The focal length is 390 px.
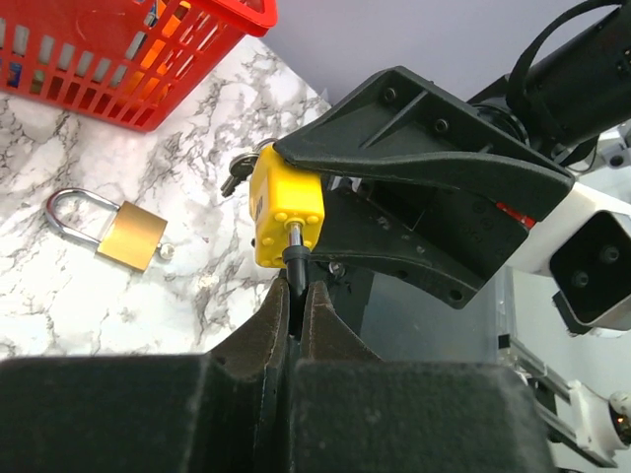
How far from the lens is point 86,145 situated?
424 mm

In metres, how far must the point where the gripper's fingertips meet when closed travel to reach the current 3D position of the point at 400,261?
0.075

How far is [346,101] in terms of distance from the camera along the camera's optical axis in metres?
0.175

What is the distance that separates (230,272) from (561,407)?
0.889m

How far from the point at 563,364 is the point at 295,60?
7.372 feet

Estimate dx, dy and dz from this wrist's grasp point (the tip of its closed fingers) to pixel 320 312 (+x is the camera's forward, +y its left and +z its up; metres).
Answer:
(-0.042, -0.007, -0.001)

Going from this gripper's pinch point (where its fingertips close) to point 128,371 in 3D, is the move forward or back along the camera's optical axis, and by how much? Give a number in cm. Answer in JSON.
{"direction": "back", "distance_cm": 11.6}

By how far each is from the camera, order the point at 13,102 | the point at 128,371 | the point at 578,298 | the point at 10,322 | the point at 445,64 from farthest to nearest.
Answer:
1. the point at 445,64
2. the point at 13,102
3. the point at 10,322
4. the point at 578,298
5. the point at 128,371

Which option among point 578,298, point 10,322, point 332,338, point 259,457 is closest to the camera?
point 259,457

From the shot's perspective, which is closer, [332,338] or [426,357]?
[332,338]

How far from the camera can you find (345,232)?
20.6cm

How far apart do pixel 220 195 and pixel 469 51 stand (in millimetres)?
507

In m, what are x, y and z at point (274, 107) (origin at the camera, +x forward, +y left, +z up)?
(0.651, 0.074, 0.225)

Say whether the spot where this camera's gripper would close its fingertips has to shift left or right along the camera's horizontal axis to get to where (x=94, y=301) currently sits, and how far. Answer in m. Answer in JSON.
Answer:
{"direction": "left", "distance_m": 0.213}

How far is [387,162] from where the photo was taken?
15.7 centimetres

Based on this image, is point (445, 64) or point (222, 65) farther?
point (445, 64)

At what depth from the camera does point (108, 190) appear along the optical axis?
16.64 inches

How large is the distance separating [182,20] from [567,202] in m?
0.317

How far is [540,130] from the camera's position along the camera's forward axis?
229 millimetres

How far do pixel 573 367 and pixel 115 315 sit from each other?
95.40 inches

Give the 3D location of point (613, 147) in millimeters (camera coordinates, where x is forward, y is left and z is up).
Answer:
(720, -557, 177)

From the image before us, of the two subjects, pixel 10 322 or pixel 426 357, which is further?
pixel 426 357

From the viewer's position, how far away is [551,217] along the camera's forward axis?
184mm

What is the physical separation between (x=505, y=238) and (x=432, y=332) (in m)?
0.546

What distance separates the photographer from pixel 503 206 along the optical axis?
186 mm

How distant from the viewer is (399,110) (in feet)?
0.615

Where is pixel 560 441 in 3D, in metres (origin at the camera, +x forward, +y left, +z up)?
(0.845, -0.537, -0.445)
